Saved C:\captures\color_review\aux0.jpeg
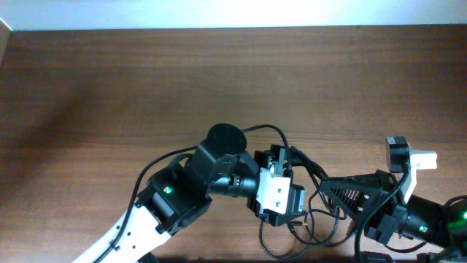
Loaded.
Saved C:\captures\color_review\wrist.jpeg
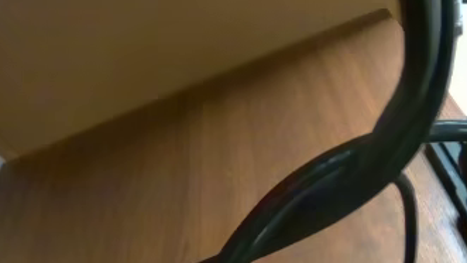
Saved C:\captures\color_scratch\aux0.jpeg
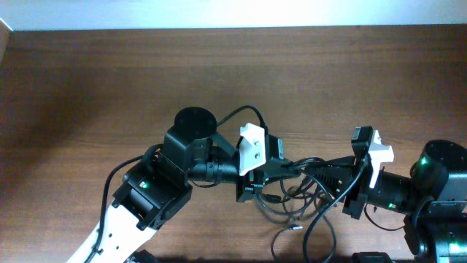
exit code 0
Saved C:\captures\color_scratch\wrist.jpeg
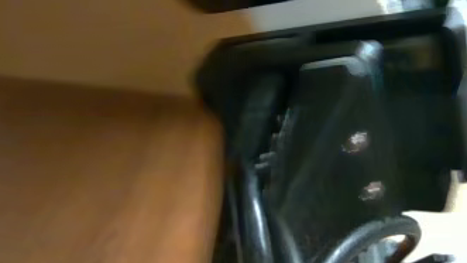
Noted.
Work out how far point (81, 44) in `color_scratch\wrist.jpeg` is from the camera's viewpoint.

90.3 centimetres or so.

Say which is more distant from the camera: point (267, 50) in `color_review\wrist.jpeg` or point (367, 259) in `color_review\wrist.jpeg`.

Point (267, 50) in `color_review\wrist.jpeg` is deeper.

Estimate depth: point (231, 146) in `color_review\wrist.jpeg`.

Somewhere near 70.1 centimetres.

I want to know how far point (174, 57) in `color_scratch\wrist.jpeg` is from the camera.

Around 89.2 centimetres.

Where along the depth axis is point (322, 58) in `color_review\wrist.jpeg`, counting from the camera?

Around 77.5 centimetres.

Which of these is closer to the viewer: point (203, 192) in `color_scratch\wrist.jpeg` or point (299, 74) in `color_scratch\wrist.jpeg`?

It looks like point (299, 74) in `color_scratch\wrist.jpeg` is nearer.

